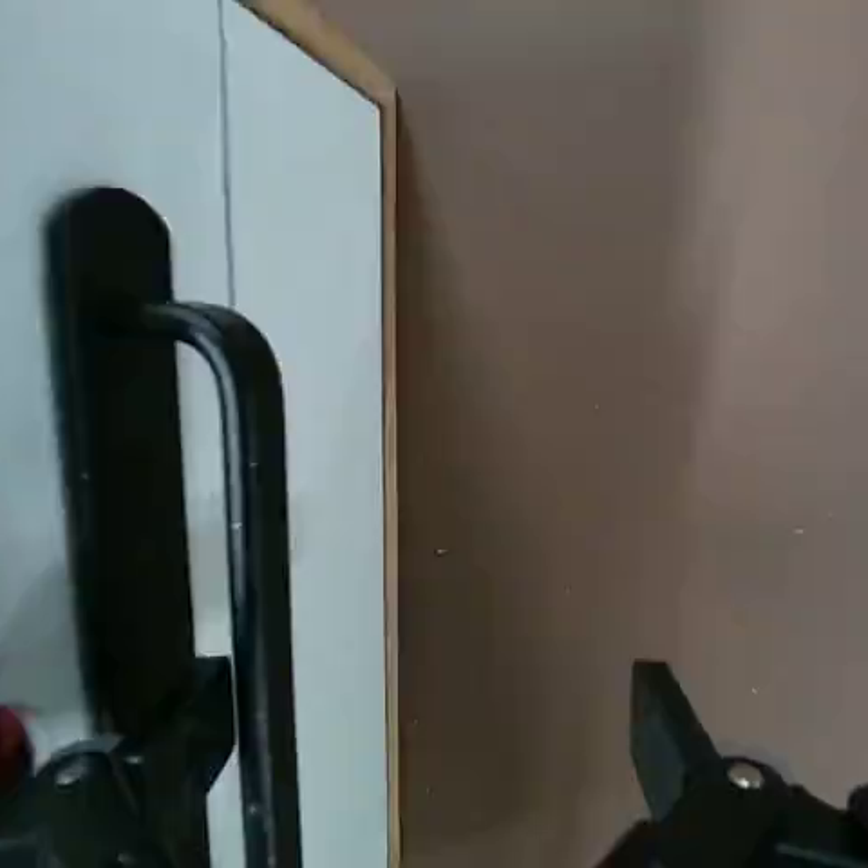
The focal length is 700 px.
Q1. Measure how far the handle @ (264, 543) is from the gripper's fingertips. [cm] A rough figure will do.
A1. ~6 cm

